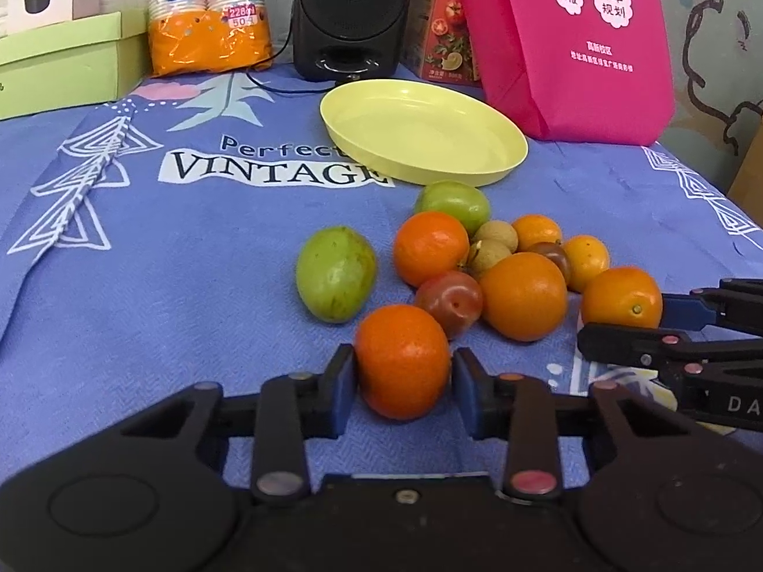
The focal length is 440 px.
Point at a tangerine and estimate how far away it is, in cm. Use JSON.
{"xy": [402, 361], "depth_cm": 13.2}
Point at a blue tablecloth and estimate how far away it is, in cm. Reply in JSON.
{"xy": [99, 310], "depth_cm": 16.6}
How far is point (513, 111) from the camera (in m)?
0.415
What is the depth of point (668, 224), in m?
0.345
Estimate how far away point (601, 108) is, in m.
0.449
